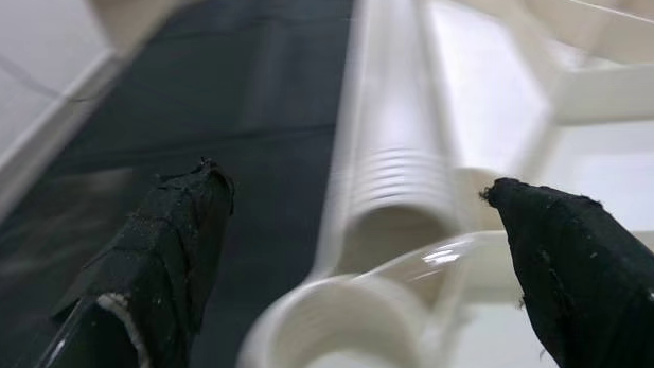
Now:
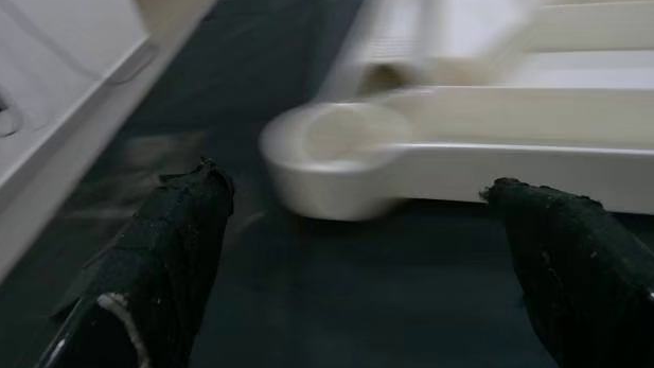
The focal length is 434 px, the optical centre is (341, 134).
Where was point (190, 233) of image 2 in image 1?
on the gripper
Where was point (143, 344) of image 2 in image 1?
on the gripper
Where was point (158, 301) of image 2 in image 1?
on the gripper
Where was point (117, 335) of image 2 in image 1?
on the gripper
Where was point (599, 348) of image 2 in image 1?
on the gripper
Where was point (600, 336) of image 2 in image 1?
on the gripper
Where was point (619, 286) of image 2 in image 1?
on the gripper
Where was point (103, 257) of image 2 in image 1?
on the gripper
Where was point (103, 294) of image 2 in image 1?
on the gripper
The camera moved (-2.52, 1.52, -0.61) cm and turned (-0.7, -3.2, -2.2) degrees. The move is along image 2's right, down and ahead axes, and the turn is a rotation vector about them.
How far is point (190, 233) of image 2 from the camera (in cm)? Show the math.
In image 1: it moves with the camera, so can't triangulate
Depth by eye ≈ 7.7 cm
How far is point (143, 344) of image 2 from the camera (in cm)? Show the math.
In image 1: it moves with the camera, so can't triangulate
Depth by eye ≈ 6.1 cm
